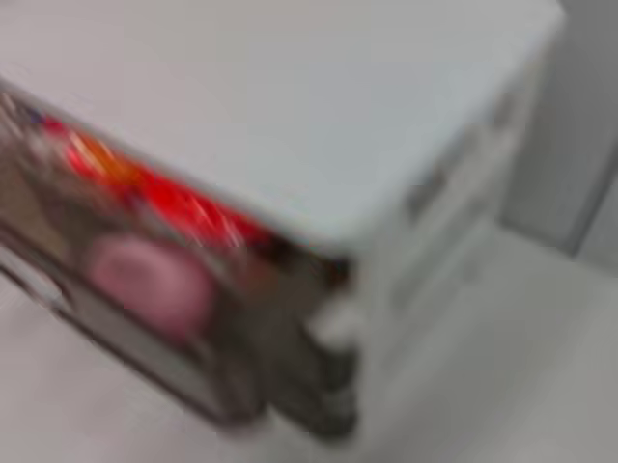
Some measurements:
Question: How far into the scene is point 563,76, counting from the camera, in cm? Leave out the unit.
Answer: 48.5

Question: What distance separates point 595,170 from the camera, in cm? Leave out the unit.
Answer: 53.4

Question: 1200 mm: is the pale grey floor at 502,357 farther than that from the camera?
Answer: no

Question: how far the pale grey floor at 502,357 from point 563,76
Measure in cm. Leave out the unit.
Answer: 24.5

